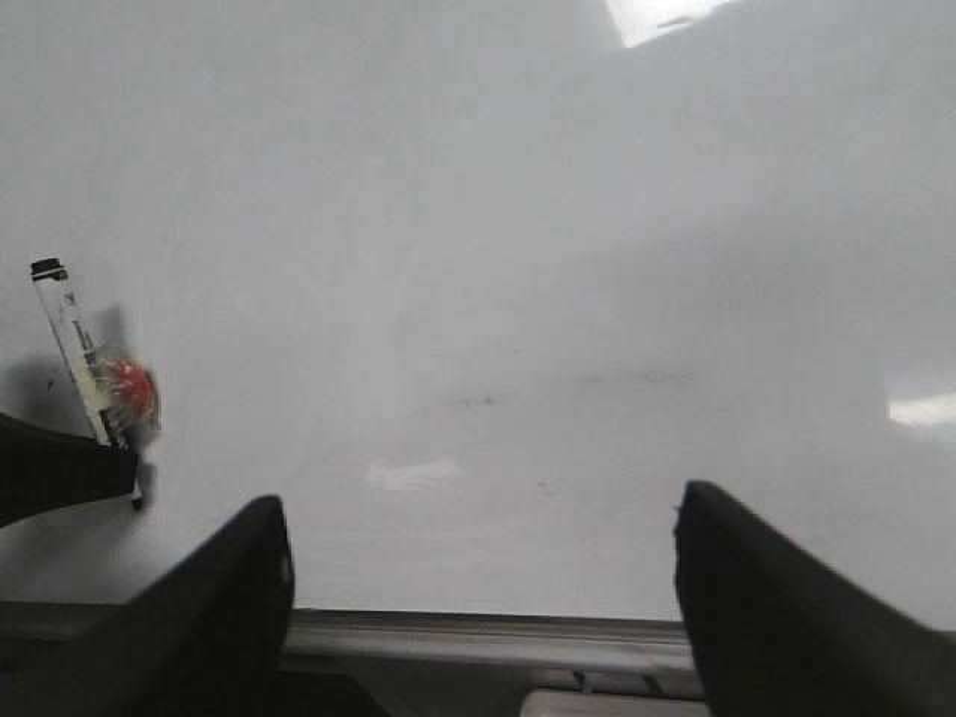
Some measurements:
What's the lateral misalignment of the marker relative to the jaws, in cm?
20.4 centimeters left, more or less.
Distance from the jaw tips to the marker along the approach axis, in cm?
The marker is 26.0 centimeters ahead.
